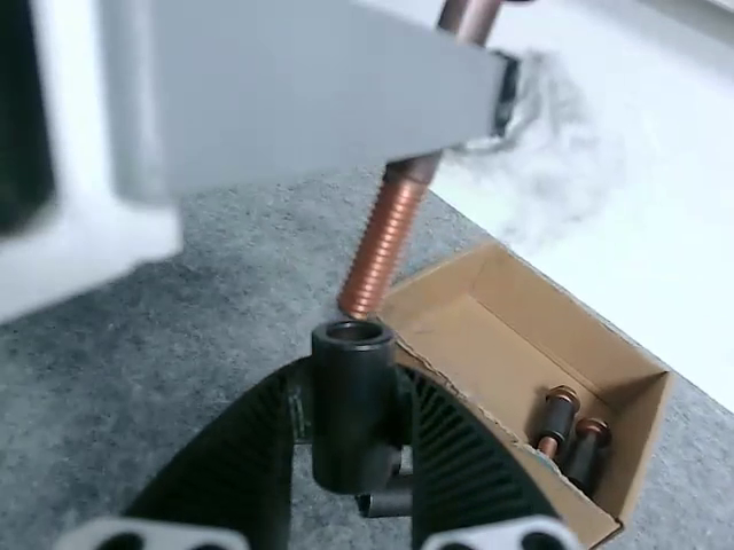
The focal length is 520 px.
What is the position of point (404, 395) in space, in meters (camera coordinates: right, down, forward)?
(0.005, 0.027, 0.114)

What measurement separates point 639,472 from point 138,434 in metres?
0.225

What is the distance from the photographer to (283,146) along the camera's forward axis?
0.198ft

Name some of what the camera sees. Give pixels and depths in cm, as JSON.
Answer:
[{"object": "sleeve", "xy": [351, 401], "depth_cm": 10.7}]

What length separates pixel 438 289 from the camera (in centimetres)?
34.0

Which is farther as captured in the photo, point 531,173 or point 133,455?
point 531,173

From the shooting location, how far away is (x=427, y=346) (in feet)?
1.091

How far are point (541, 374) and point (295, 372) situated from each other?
28.1cm

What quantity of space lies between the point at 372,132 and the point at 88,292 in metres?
0.244

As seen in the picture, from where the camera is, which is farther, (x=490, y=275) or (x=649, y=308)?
(x=649, y=308)

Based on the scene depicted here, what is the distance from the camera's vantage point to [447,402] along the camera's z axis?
0.357ft

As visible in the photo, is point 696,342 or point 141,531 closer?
point 141,531

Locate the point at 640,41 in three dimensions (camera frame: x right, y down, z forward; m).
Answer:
(0.196, -0.177, 0.392)

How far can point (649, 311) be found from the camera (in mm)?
444

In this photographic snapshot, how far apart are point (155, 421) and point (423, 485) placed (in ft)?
0.574

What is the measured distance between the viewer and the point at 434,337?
344mm

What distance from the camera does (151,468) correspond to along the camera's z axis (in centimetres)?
20.9

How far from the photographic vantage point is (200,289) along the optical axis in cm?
29.7
